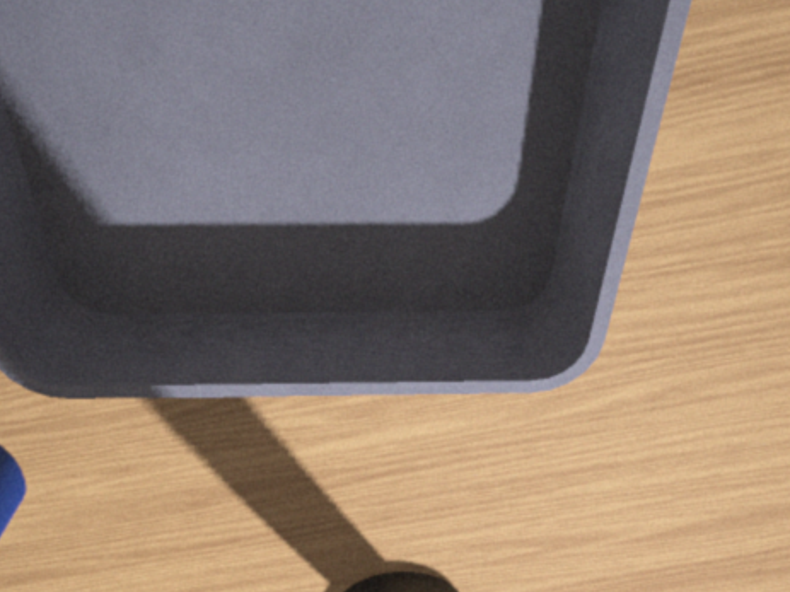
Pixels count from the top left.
Does the TCP fall short of the bin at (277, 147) after 20 inches along its heading? Return a boolean.
=> False
How far must the arm move sideways so the gripper is aligned with the bin?
=> 1.6 inches left.
lateral delta fingertips to pixel (270, 263)
=> 1.9 inches left.
How far apart are the fingertips and pixel (132, 5)?
=> 8.2 inches.
How much further along its pointing direction must the tool tip go to reach the level of pixel (270, 263)?
=> 7.4 inches.
